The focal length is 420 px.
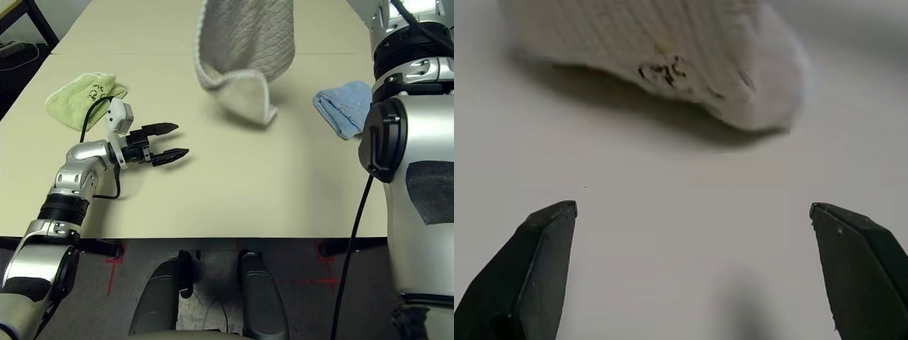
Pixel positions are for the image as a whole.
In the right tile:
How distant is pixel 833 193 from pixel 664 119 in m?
0.101

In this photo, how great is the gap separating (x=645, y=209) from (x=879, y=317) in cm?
11.8

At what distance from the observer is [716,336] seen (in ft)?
0.497

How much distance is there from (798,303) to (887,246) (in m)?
0.081

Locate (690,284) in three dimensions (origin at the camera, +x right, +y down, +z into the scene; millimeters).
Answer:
(3, 45, 164)

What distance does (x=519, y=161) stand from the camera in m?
0.208

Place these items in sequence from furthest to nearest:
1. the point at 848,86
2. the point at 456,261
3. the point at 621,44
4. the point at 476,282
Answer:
the point at 848,86
the point at 621,44
the point at 456,261
the point at 476,282

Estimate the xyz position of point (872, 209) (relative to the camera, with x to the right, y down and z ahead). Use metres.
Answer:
(0.095, 0.020, 0.212)

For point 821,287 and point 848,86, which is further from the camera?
point 848,86

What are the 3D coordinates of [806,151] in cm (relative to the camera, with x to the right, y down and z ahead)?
(7.1, -1.0, 24.1)

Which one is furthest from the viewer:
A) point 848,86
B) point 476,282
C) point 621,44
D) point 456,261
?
point 848,86

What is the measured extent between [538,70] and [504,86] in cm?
2.9

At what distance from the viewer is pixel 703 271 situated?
6.68 inches

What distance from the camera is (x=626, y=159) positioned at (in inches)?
8.44

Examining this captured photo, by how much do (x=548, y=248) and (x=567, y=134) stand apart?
0.455ft

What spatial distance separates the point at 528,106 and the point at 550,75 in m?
0.039

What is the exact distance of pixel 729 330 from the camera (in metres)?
0.154

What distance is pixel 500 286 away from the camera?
79 millimetres

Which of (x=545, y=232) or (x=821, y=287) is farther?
(x=821, y=287)

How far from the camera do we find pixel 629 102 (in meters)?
0.258

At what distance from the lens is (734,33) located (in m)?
0.200

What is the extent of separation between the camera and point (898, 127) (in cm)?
27.2
